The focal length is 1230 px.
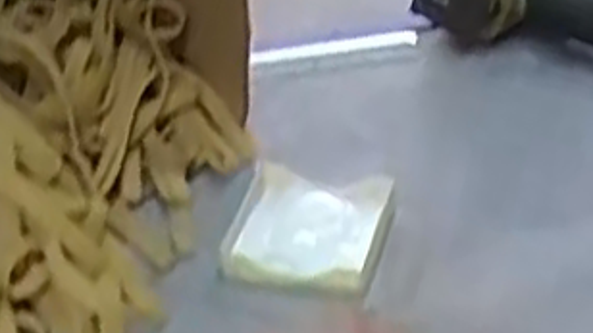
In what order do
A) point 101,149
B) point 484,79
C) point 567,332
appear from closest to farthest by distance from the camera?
point 567,332 → point 101,149 → point 484,79

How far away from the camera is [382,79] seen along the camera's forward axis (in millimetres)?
731

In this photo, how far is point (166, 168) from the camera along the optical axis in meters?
0.66

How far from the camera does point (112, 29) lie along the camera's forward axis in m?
0.67

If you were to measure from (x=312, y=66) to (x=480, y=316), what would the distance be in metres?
0.23

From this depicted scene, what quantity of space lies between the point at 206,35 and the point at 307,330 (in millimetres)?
181

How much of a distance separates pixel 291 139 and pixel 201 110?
0.05 metres

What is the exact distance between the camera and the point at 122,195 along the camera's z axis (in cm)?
65.6

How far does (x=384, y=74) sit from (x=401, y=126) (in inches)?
2.31

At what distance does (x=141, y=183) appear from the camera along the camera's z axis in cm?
65.8

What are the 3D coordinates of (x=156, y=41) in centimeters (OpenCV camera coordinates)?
(-7.5, -6.8, 66.8)

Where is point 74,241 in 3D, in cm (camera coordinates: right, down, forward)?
(-10.3, 3.5, 58.2)

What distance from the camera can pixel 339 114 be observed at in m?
0.70

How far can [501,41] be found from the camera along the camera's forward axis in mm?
726

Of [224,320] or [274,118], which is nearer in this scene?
[224,320]

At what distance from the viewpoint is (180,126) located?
2.213 ft

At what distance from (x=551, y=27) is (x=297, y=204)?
0.20m

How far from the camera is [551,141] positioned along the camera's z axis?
661 mm

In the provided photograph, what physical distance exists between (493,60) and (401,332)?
0.23m

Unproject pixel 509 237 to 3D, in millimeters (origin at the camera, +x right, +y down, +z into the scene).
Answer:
(109, 37, 628)

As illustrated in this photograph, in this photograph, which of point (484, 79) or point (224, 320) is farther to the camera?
point (484, 79)

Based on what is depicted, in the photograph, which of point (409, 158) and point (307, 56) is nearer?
point (409, 158)

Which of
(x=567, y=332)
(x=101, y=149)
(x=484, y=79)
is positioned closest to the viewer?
(x=567, y=332)
